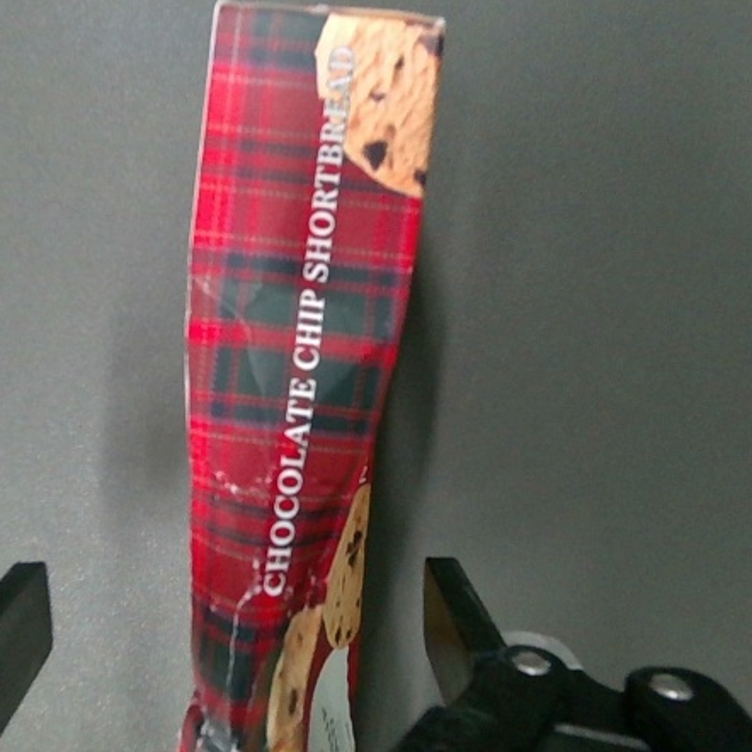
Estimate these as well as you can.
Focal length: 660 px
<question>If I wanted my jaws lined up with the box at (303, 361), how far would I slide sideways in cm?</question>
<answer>1.6 centimetres right</answer>
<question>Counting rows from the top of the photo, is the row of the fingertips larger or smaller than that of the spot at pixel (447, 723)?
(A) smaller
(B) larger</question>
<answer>(A) smaller</answer>
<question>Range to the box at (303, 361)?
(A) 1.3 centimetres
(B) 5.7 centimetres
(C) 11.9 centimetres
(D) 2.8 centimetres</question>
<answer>(C) 11.9 centimetres</answer>
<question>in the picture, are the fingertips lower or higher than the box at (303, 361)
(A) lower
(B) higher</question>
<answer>(A) lower</answer>
